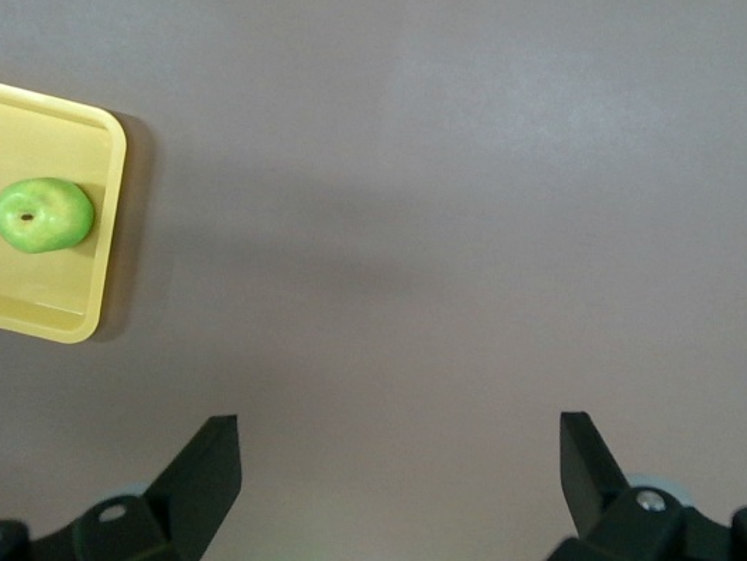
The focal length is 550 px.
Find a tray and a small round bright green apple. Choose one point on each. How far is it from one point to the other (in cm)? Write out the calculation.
Tray: pixel (35, 134), depth ≈ 58.6 cm
Small round bright green apple: pixel (42, 214), depth ≈ 53.8 cm
Gap in the image plane ≈ 9.8 cm
Depth gap = 58.6 - 53.8 = 4.8 cm
Straight-line distance = sqrt(gap in the image plane^2 + depth gap^2) = sqrt(9.8^2 + 4.8^2) = 10.9 cm
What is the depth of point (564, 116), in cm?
58.1
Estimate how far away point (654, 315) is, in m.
0.613
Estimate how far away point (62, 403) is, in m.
0.645
